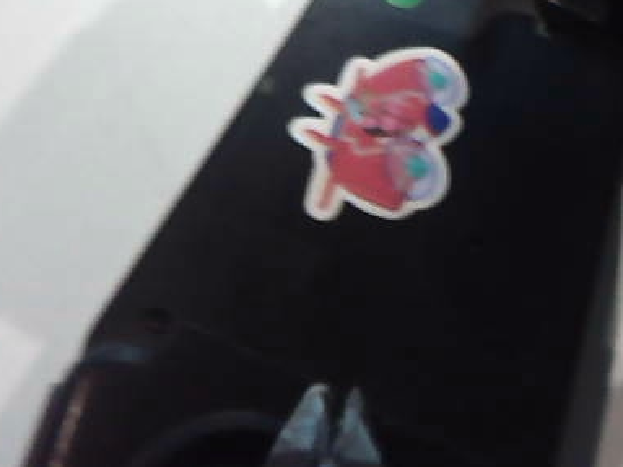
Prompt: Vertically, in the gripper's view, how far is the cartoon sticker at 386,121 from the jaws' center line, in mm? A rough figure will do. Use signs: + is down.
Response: -5

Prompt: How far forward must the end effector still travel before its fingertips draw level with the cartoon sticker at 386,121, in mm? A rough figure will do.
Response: 72

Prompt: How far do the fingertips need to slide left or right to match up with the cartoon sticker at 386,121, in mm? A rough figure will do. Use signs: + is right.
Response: +4

